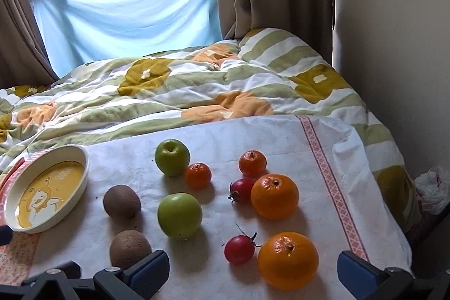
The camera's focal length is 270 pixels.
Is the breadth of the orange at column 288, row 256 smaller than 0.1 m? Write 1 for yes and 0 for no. 1
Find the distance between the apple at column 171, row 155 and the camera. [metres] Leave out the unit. 0.374
